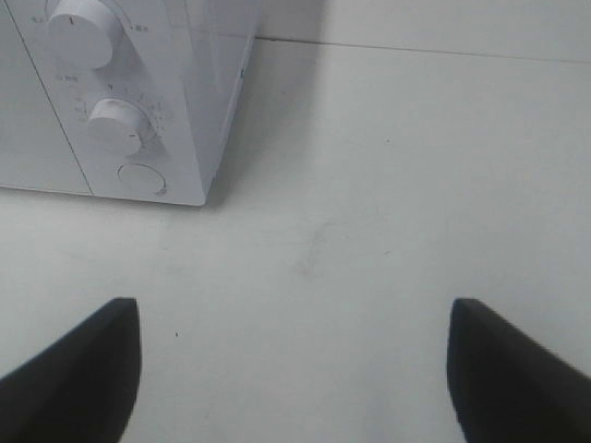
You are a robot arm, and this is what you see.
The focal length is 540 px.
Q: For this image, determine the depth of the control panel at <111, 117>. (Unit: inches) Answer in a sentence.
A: Relative to the camera, the control panel at <111, 117> sits at a depth of 13.5 in.
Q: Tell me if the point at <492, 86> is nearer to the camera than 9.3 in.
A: no
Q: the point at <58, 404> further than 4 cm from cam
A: yes
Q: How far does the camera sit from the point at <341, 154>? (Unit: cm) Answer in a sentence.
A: The camera sees the point at <341, 154> at a depth of 49.6 cm.
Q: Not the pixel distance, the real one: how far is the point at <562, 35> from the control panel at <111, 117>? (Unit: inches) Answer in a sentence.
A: Between the point at <562, 35> and the control panel at <111, 117>, the distance is 20.1 in.
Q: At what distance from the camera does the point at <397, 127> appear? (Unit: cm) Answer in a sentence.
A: Seen from the camera, the point at <397, 127> lies at a depth of 51.8 cm.
